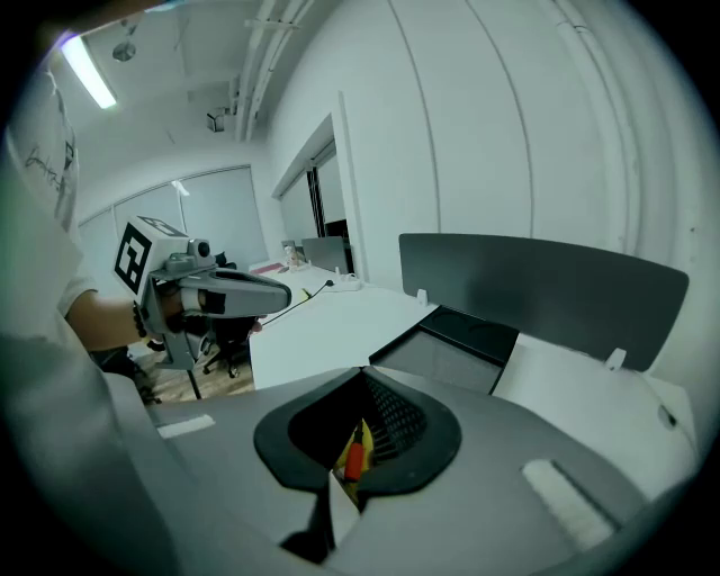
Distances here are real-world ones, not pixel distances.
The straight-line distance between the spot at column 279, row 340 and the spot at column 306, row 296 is 34.4 centimeters.
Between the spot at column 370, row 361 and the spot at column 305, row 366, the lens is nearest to the spot at column 370, row 361.
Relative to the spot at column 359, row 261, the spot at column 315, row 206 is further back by 62.6 centimeters.
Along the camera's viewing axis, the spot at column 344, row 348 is 44.8 centimeters out.
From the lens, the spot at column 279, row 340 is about 51.6 centimeters away.
